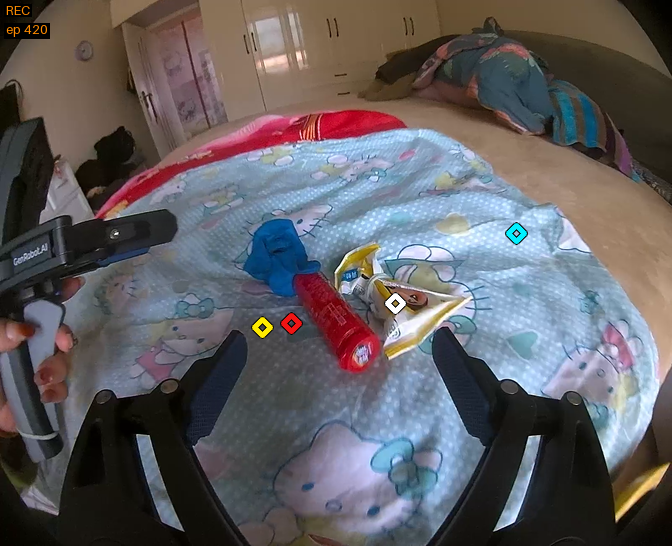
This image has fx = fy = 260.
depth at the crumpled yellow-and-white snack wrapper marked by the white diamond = 18.0cm.
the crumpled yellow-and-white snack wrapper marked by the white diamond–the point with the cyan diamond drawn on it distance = 15.9cm.
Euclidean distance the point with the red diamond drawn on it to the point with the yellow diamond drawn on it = 2.4cm.
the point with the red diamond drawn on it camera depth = 20.1cm.
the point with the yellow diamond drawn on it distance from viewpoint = 19.9cm.
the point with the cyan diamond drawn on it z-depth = 21.7cm.
